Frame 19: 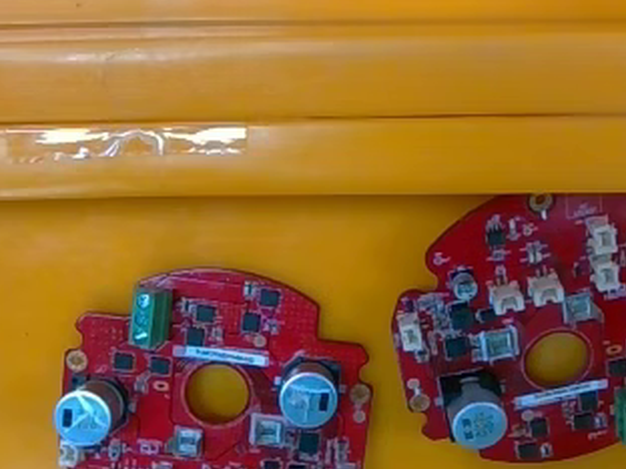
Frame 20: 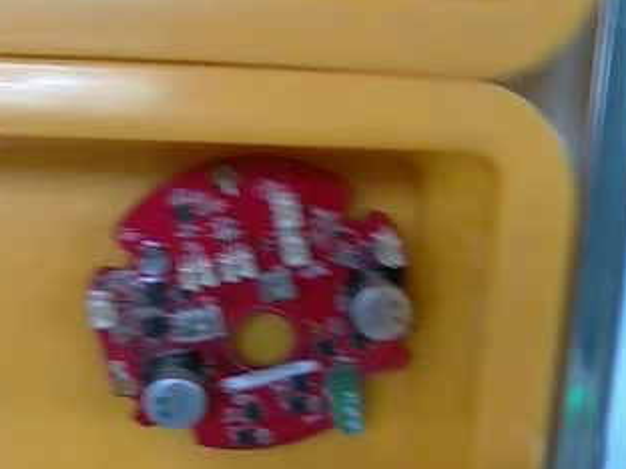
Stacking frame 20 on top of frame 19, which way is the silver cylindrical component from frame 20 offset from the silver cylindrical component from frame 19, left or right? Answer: left
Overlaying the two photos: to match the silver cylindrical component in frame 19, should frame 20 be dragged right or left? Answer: right
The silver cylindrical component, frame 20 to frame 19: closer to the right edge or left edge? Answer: right edge
